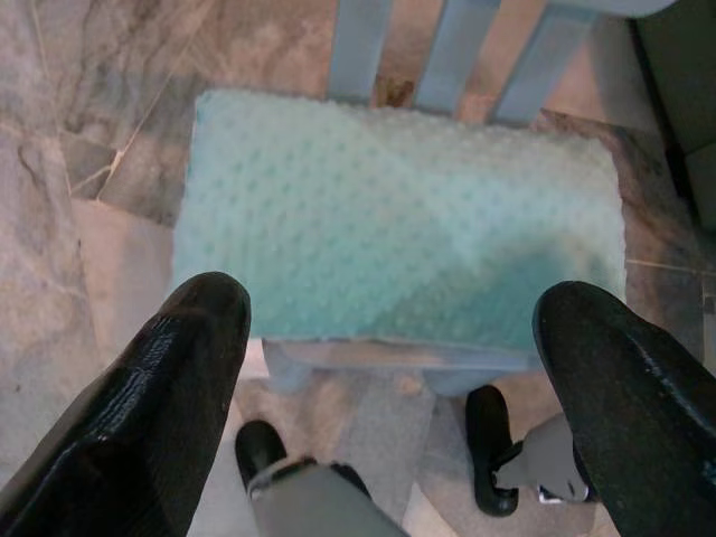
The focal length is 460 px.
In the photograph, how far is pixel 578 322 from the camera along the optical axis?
0.284 ft

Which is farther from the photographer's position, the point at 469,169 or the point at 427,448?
the point at 427,448

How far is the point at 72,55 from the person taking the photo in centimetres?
79.2

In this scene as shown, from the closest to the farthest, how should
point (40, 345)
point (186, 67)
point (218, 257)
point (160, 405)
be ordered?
point (160, 405) < point (218, 257) < point (40, 345) < point (186, 67)

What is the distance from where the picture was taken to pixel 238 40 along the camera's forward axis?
85.0cm

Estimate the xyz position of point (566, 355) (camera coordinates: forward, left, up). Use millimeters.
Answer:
(91, -42, -17)

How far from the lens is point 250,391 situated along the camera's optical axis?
691 mm

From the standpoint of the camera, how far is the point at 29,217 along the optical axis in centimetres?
71.0

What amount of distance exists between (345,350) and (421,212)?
148 mm

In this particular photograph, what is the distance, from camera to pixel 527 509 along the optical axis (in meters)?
0.69

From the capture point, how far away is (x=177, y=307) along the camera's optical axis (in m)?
0.08

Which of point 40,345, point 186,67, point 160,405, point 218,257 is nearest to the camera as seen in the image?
point 160,405

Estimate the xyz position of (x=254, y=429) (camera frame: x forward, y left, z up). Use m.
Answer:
(0.664, 0.155, -0.234)

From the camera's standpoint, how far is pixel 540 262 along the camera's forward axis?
40.8 cm

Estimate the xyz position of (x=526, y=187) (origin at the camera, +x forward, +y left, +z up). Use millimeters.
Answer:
(415, -152, 76)

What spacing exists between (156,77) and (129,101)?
0.07 m

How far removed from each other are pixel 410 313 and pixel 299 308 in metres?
0.10

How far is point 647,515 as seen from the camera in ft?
0.22

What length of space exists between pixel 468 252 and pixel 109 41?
79.0cm

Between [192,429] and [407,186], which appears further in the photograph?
[407,186]

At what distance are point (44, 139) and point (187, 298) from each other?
2.800ft

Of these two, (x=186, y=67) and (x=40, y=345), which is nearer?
(x=40, y=345)
